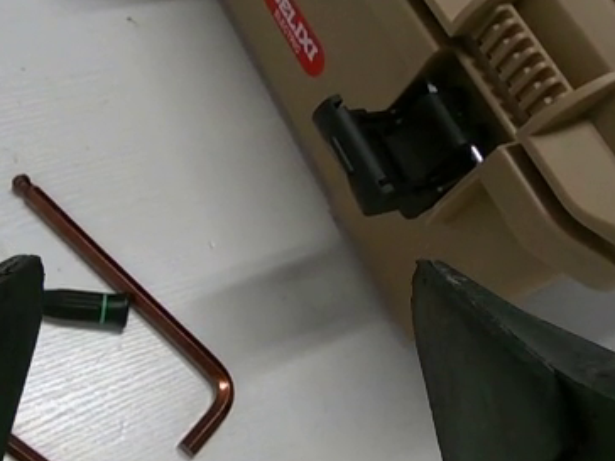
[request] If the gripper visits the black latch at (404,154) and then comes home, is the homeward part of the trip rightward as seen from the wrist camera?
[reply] no
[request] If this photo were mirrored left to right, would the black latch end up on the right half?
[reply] no
